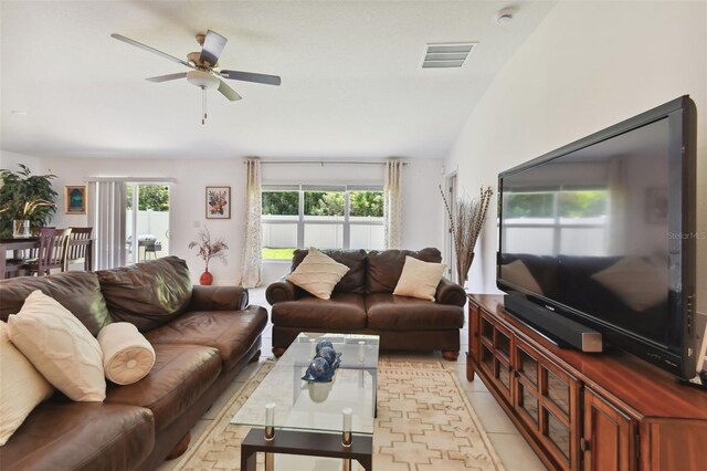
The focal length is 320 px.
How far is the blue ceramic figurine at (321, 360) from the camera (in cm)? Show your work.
Opposite edges: (330, 340), (311, 382)
Real size ≈ 22.6 cm
Apparent size = √((330 - 311)² + (382 - 340)²) = 46 px
Depth = focal length · real size / apparent size = 320 · 22.6 / 46 = 157.2 cm
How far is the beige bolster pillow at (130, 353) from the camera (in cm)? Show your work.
Opposite edges: (125, 322), (125, 385)
Real size ≈ 28.3 cm
Apparent size = 385 - 322 = 63 px
Depth = focal length · real size / apparent size = 320 · 28.3 / 63 = 143.7 cm
